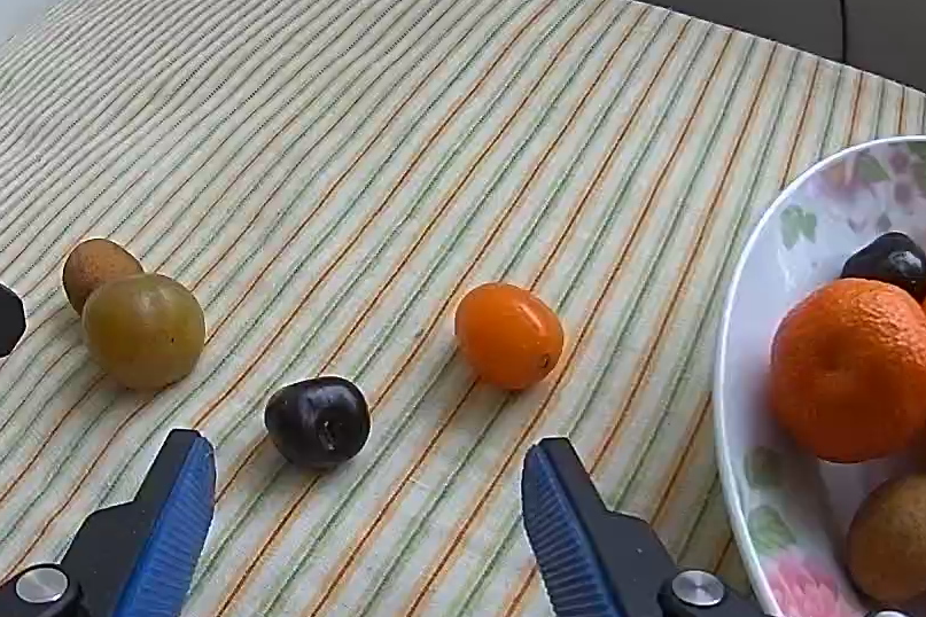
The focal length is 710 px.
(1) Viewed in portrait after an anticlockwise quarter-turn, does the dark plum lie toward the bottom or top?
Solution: bottom
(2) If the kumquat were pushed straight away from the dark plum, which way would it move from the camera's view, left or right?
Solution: right
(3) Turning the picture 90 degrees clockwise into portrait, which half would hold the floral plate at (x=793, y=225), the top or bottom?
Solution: bottom
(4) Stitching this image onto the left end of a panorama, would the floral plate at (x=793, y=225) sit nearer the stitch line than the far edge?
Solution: yes
